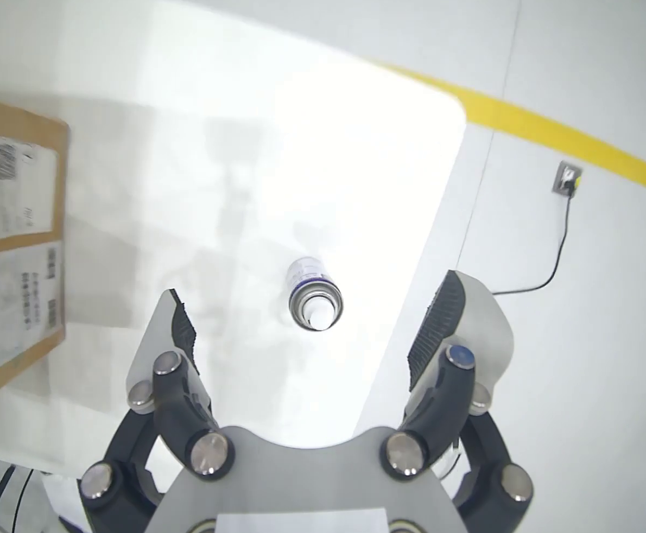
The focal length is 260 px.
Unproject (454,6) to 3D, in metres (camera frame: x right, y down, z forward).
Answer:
(0.431, -0.850, 0.771)

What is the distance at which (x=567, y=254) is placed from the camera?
1.03 metres

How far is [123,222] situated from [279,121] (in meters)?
0.18

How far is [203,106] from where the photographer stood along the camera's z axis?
0.23 metres

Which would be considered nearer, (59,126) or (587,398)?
(59,126)

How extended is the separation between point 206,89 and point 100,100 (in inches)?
3.74

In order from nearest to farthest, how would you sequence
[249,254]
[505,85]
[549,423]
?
1. [249,254]
2. [505,85]
3. [549,423]

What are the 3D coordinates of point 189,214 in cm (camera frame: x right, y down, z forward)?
(-13.2, -5.0, 25.2)

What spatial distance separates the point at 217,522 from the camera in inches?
1.81

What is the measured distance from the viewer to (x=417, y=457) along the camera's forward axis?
5.5 centimetres

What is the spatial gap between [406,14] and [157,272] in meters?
1.05

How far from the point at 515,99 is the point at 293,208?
3.563ft

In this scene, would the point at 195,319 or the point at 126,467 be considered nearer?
the point at 126,467

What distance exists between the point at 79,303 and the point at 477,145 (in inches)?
43.47

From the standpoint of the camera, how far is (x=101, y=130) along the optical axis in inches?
8.72

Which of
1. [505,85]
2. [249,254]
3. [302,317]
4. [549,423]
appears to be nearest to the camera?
[302,317]

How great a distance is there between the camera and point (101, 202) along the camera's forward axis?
0.24 metres

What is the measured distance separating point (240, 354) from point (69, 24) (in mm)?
358

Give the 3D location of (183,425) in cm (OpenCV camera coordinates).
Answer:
(-3.5, 4.0, 6.4)

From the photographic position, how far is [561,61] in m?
0.86

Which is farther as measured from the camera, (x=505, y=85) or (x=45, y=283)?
(x=505, y=85)

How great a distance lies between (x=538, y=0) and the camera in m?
0.79

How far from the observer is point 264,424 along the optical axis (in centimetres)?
33.7
